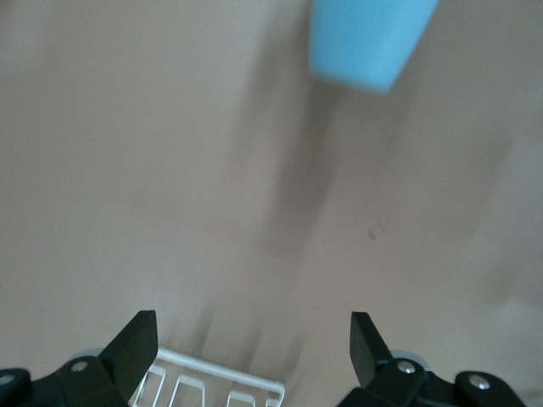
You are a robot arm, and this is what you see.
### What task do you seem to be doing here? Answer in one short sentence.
You seem to be tidying tableware, perhaps moving a blue cup to a white wire rack.

### How far from the camera would you say the spot at pixel (331, 331) is?
55.4 cm.

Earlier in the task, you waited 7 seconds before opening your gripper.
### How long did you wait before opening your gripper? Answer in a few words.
7 seconds

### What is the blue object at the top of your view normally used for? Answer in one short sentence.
It looks like a cup, which is normally used for holding drinks.

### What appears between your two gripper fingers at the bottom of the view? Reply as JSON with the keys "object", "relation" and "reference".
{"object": "white wire rack", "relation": "between", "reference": "gripper fingers"}

### please estimate depth for the spot at pixel (209, 211)
51.3 cm.

### i need the depth for the cup at (369, 38)
27.4 cm.

